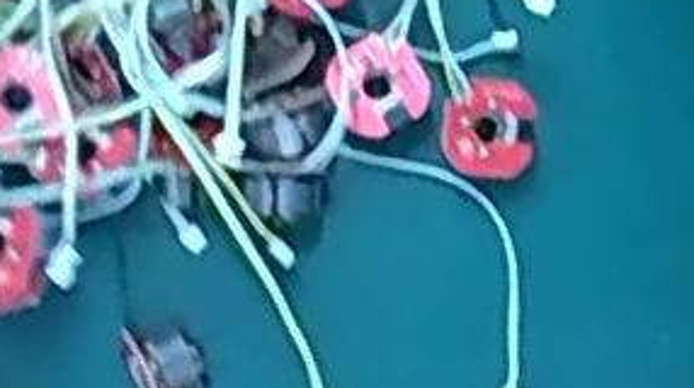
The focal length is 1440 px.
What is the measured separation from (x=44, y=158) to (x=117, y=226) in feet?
0.066

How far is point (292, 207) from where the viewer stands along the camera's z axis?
0.288 m

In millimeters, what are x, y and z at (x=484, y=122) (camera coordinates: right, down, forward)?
(28, -15, 295)

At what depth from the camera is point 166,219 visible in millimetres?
298

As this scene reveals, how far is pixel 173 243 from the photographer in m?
0.298

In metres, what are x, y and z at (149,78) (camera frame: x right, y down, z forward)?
(-0.038, -0.022, 0.279)

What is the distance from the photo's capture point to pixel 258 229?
0.291 metres

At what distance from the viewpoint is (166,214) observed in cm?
29.8

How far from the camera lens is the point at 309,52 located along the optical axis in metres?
0.296

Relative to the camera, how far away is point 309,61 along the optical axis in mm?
295

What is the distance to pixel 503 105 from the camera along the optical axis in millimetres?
294

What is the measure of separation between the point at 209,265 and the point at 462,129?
0.059 m

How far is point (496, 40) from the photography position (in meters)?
0.305

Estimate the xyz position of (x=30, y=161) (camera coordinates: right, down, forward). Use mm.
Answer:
(-63, -7, 290)
